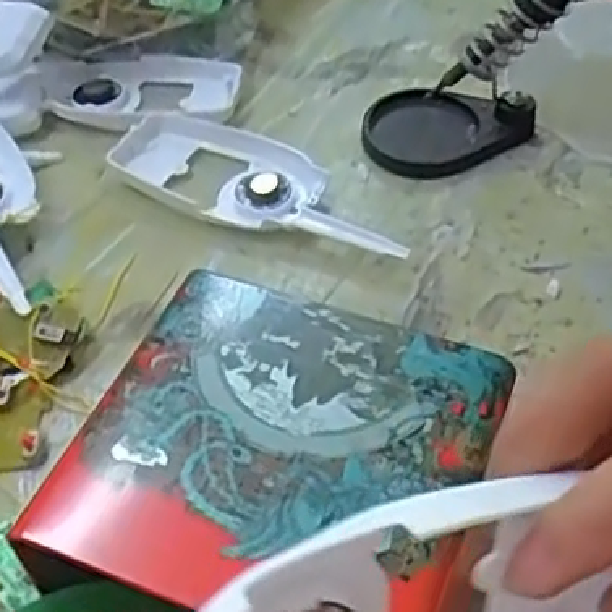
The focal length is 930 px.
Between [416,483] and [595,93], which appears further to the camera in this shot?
[595,93]

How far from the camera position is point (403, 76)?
55.3 centimetres

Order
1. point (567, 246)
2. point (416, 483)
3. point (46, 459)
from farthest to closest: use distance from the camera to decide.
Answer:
point (567, 246) → point (46, 459) → point (416, 483)

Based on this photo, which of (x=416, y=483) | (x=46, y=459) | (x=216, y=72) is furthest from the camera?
(x=216, y=72)

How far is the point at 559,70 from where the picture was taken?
0.50 meters

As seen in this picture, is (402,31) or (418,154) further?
(402,31)

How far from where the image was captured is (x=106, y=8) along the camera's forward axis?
531 mm

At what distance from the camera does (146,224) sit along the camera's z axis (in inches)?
18.94

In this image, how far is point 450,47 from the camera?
1.892 feet

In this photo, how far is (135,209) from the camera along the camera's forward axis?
0.49 meters

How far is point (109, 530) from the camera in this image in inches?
10.39

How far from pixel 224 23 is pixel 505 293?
0.26 metres

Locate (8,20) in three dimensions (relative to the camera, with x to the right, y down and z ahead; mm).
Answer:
(-167, -162, 526)

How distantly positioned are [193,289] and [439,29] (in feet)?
1.11

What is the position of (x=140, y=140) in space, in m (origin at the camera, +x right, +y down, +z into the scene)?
(-0.090, -0.091, 0.509)

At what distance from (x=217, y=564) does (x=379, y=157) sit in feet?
0.95

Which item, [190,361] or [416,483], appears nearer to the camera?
[416,483]

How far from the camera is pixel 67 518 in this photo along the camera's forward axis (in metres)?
0.27

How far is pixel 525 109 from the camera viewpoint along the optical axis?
499 millimetres

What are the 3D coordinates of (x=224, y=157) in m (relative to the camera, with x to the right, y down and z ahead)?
(-0.044, -0.081, 0.508)

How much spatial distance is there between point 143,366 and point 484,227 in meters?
0.22

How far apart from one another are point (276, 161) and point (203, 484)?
25.9 cm

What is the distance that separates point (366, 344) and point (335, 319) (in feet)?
0.05
